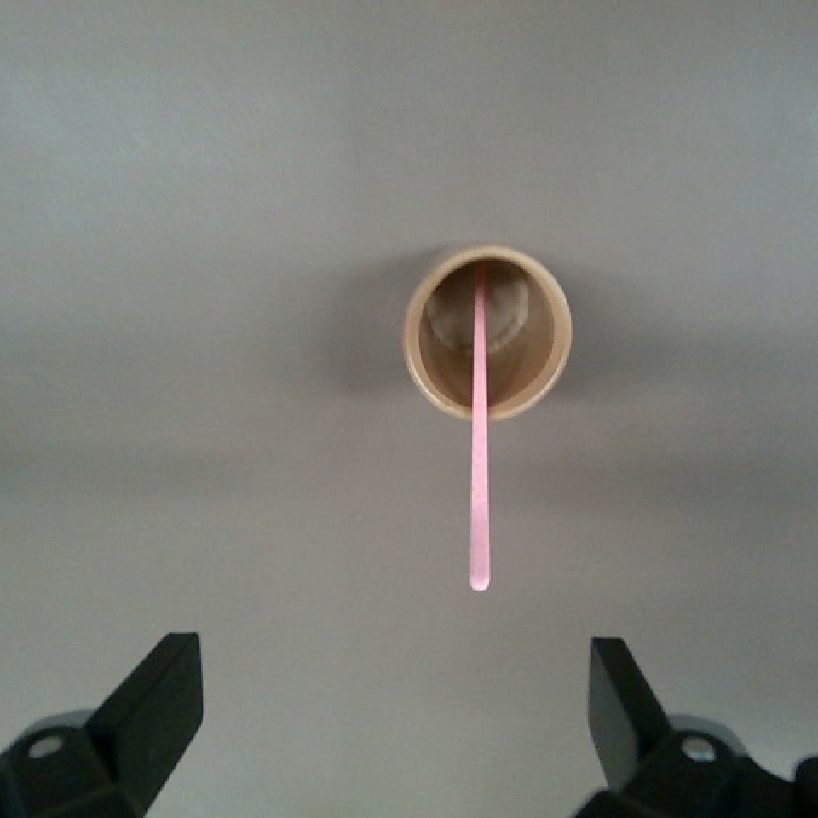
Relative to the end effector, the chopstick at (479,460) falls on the right.
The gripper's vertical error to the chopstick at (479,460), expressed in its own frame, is 2.2 cm up.
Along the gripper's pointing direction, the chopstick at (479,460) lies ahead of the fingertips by 13.9 cm.
